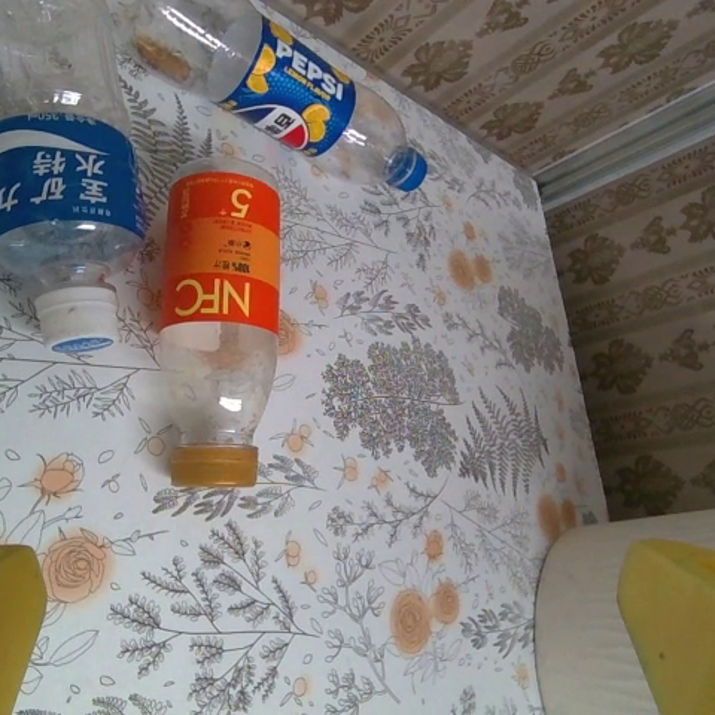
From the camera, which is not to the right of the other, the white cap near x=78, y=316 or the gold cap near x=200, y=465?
the white cap
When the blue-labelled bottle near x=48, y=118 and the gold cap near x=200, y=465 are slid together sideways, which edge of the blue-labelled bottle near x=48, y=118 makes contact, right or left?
right
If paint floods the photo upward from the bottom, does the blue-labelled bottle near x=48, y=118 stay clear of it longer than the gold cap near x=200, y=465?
yes
